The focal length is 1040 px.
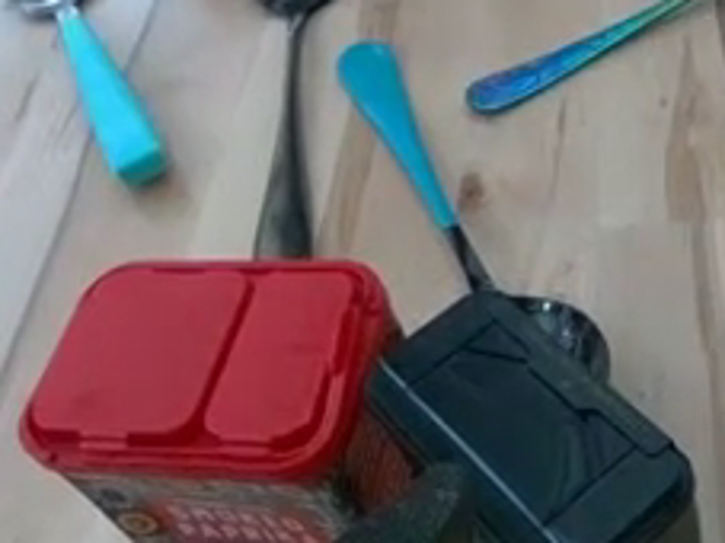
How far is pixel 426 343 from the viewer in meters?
0.183

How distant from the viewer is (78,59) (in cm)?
41.6

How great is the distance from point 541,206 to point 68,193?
0.171 m

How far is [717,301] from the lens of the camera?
0.878 feet

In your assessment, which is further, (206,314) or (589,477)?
(206,314)

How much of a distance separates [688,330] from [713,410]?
2.6cm

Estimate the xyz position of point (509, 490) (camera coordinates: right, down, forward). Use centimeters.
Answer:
(2.3, 3.4, 15.9)

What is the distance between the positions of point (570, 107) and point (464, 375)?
7.21 inches

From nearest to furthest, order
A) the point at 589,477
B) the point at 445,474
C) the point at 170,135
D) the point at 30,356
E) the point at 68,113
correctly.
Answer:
the point at 445,474 < the point at 589,477 < the point at 30,356 < the point at 170,135 < the point at 68,113

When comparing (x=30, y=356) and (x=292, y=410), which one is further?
(x=30, y=356)

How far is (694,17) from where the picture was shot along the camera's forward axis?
348mm

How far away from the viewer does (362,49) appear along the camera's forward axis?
38.3cm

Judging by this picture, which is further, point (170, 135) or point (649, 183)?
point (170, 135)

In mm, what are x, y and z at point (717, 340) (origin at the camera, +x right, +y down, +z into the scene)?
(93, 18, 260)

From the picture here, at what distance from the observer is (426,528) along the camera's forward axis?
8.7 centimetres

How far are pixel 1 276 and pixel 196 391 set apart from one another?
7.60 inches

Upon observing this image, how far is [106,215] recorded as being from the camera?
0.370m

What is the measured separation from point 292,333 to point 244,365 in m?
0.010

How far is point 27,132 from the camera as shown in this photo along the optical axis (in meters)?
0.416

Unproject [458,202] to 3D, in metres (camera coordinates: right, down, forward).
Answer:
(0.031, -0.021, 0.323)

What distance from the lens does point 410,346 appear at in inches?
7.24

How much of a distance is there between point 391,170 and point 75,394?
16.2 cm

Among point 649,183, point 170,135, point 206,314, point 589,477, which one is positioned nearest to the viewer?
point 589,477
